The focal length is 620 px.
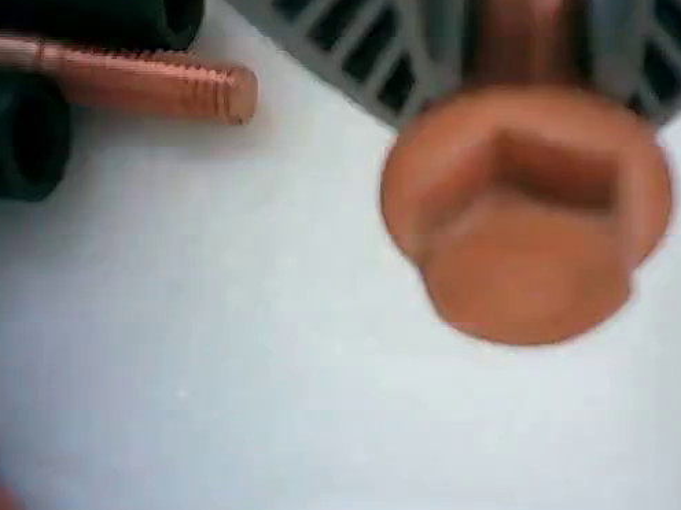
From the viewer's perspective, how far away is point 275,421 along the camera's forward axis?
0.220 metres

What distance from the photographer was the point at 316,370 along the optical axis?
0.700 ft

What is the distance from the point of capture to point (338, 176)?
19.1 centimetres

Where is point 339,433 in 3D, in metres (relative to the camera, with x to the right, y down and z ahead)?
(0.000, 0.064, 0.221)

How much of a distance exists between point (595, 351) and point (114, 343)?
16.3 cm

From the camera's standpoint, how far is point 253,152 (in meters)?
0.190

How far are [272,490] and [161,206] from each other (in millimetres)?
113

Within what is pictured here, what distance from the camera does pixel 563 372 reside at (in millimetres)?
210

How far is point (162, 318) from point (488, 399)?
4.53 inches

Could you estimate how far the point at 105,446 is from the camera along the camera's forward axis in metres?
0.225

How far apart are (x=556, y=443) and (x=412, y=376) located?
0.060 metres

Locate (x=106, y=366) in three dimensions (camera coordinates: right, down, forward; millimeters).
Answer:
(-80, 38, 215)

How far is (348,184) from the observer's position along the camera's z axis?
19.2 centimetres

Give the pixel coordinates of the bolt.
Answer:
(527, 217)

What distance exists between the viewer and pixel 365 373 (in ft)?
0.698
